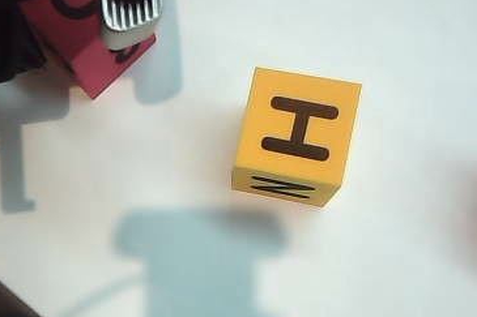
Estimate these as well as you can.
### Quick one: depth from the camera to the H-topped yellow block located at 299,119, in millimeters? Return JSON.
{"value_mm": 271}

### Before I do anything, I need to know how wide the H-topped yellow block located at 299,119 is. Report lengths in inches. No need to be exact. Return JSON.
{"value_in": 2}

